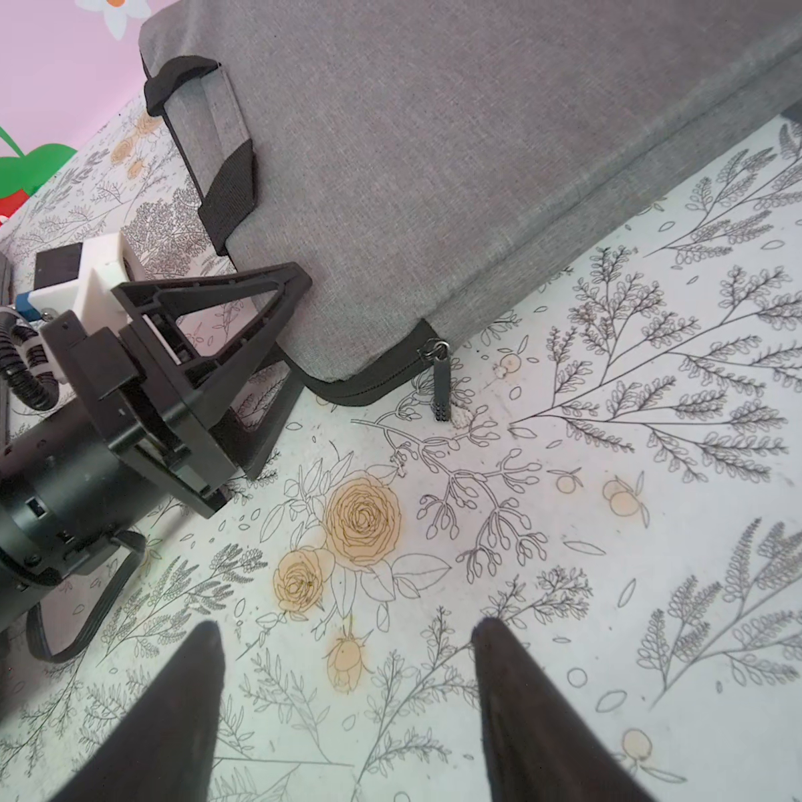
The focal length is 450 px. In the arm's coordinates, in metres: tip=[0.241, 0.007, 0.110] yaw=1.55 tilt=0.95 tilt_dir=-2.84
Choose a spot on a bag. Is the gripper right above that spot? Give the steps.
Bag: pixel (418, 148)
Spot straight below the gripper: (452, 634)
Gap right in the picture ≈ 0.009 m (measured in the arm's xy plane; from this camera angle, the point appears left of the landing spot)
Gap up in the picture ≈ 0.209 m
Picture right, in the arm's axes = (cos(yaw), sin(yaw)) = (cos(1.55), sin(1.55)) = (0.021, 1.000)
Picture up, in the arm's axes = (-sin(yaw), cos(yaw)) = (-1.000, 0.021)
Move = gap right · picture right + gap up · picture up = 0.009 · (0.021, 1.000) + 0.209 · (-1.000, 0.021) = (-0.209, 0.013) m
Target = tip + move = (0.241, 0.007) + (-0.209, 0.013) = (0.032, 0.020) m
Distance to move = √((-0.209)² + 0.013²) = 0.209 m
Lined up (within 0.02 m)? 0.209 ≥ 0.02, so no
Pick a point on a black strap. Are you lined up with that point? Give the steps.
Black strap: pixel (186, 68)
Spot straight below the gripper: (452, 634)
Gap right in the picture ≈ -0.154 m
Gap up in the picture ≈ 0.351 m
Picture right, in the arm's axes = (cos(yaw), sin(yaw)) = (cos(1.55), sin(1.55)) = (0.021, 1.000)
Picture up, in the arm's axes = (-sin(yaw), cos(yaw)) = (-1.000, 0.021)
Move = gap right · picture right + gap up · picture up = -0.154 · (0.021, 1.000) + 0.351 · (-1.000, 0.021) = (-0.354, -0.147) m
Target = tip + move = (0.241, 0.007) + (-0.354, -0.147) = (-0.113, -0.140) m
Distance to move = √((-0.354)² + (-0.147)²) = 0.383 m
Lined up (within 0.02 m)? 0.383 ≥ 0.02, so no
